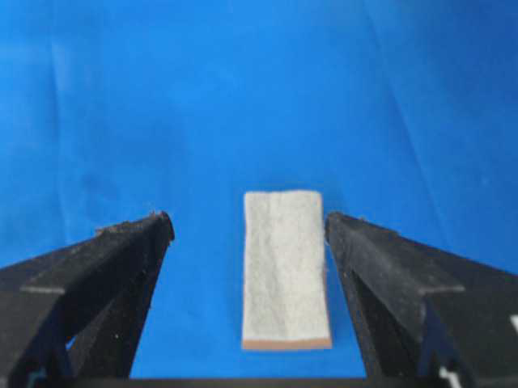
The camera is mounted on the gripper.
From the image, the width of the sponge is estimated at 2.1 inches.
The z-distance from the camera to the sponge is 13.7 inches.
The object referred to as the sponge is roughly 4.3 inches long.
